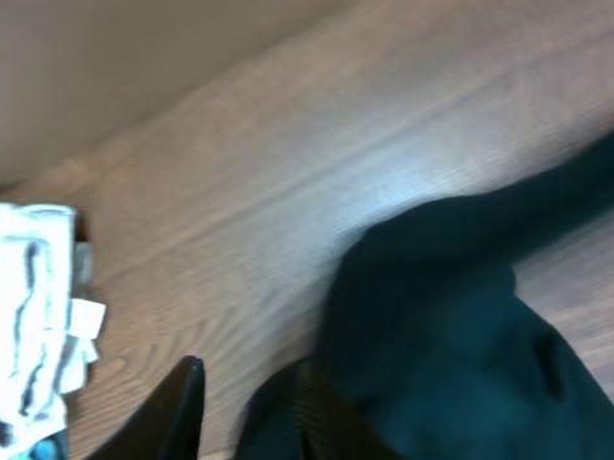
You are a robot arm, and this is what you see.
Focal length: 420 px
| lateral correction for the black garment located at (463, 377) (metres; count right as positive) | 0.169 |
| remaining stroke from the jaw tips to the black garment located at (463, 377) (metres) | 0.176 |
